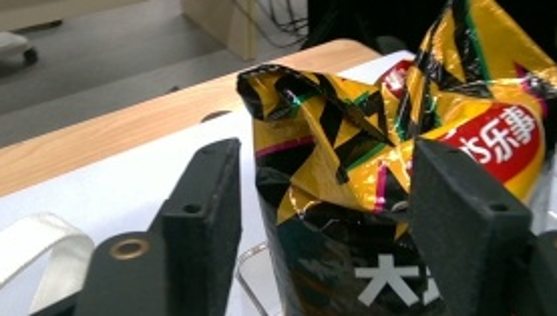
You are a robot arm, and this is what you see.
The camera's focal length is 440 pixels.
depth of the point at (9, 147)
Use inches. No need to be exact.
16 in.
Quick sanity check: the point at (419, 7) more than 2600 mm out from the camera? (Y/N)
N.
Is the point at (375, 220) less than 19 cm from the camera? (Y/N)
Y.
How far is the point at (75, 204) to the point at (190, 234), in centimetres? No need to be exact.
30 cm.
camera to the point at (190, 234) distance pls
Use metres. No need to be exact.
0.07 m.
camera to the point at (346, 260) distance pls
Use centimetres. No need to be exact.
15 cm.
